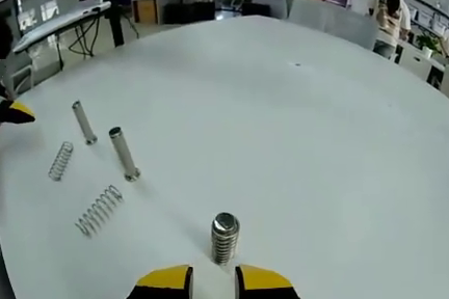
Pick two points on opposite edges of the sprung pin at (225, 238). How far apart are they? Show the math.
True size: about 1.6 cm
Edge pixels: (211, 238), (237, 239)
Apparent size = sqrt((237 - 211)^2 + (239 - 238)^2) = 26 px
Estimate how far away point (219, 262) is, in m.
0.152
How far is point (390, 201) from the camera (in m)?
0.176
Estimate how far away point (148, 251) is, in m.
0.159
